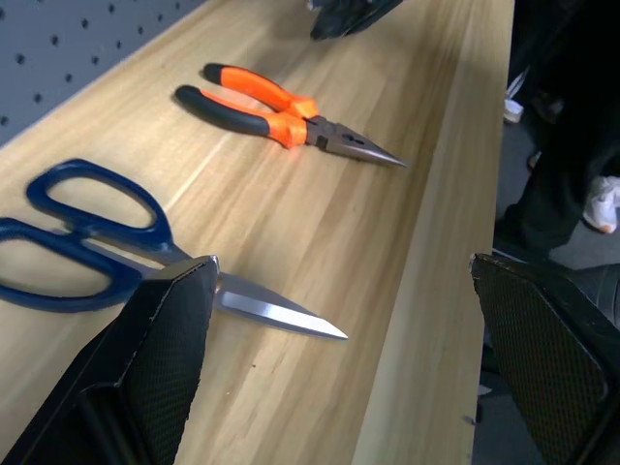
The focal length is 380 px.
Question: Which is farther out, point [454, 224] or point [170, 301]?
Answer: Measured from the camera, the farther of point [454, 224] and point [170, 301] is point [454, 224].

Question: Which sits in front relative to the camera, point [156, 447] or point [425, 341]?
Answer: Depth-wise, of point [156, 447] and point [425, 341], the nearer is point [156, 447].

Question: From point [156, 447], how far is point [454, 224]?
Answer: The Euclidean distance from point [156, 447] to point [454, 224] measures 22.7 centimeters.

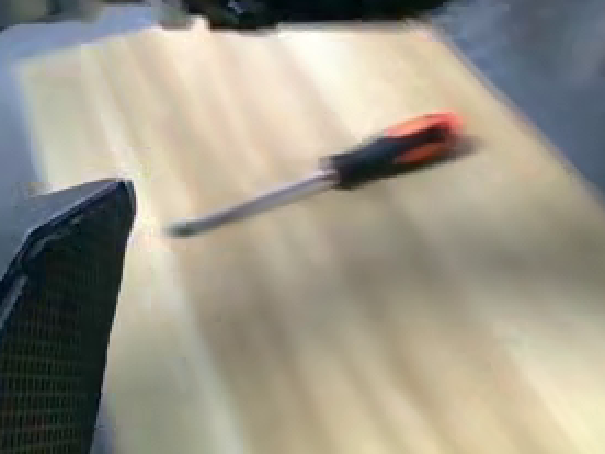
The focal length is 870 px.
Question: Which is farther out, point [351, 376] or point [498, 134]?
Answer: Measured from the camera, the farther of point [351, 376] and point [498, 134] is point [498, 134].

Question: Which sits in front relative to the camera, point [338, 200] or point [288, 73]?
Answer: Depth-wise, of point [338, 200] and point [288, 73], the nearer is point [338, 200].

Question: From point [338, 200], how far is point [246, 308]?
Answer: The Euclidean distance from point [338, 200] to point [246, 308] measures 9.1 centimeters.

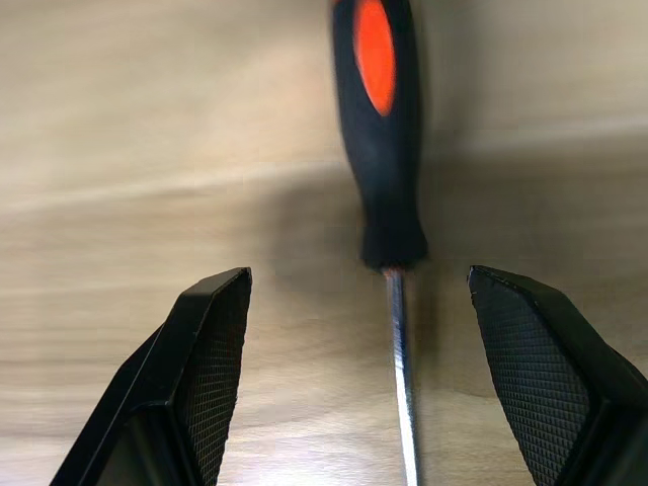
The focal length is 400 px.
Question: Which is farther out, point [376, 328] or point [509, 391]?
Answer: Measured from the camera, the farther of point [376, 328] and point [509, 391] is point [376, 328].

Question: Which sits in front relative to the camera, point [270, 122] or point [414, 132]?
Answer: Depth-wise, of point [270, 122] and point [414, 132], the nearer is point [414, 132].

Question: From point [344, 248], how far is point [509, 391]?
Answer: The Euclidean distance from point [344, 248] to point [509, 391] measures 6.0 centimeters.

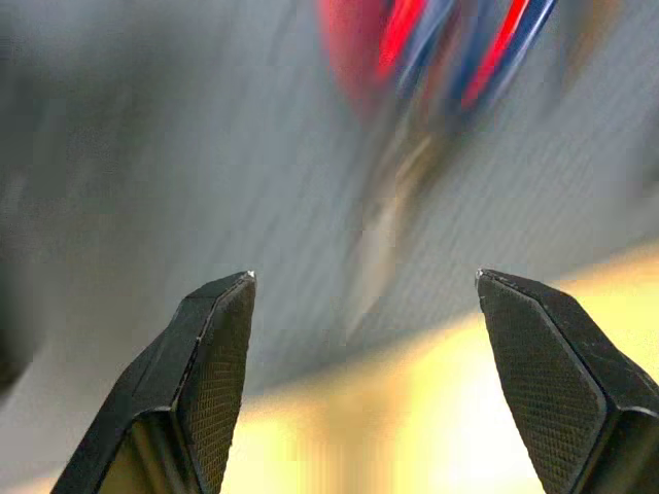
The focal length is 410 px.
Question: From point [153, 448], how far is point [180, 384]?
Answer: The Euclidean distance from point [153, 448] to point [180, 384] measures 1.0 centimeters.

